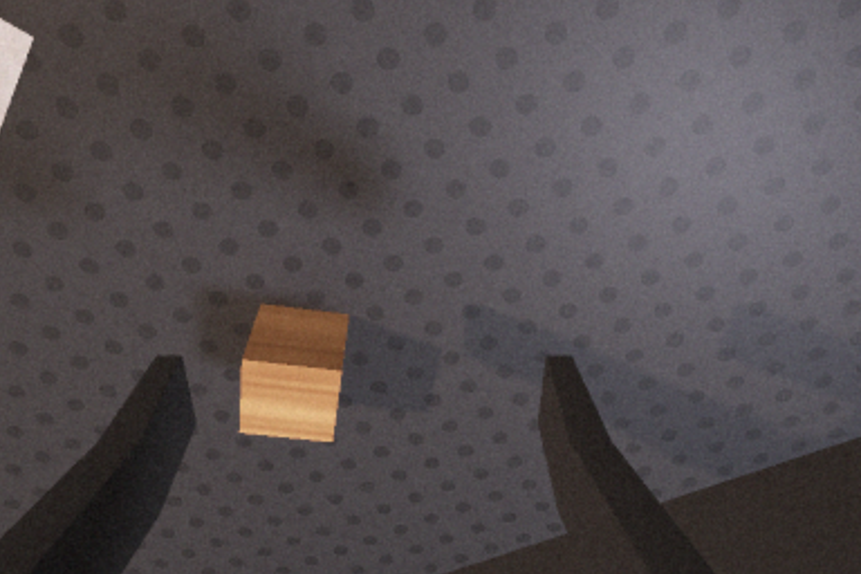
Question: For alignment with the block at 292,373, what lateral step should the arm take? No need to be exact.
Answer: 2 cm left.

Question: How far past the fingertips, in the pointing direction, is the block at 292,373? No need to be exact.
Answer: Around 4 cm.

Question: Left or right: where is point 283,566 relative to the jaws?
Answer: Left.

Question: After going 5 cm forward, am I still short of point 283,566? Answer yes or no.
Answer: Yes.

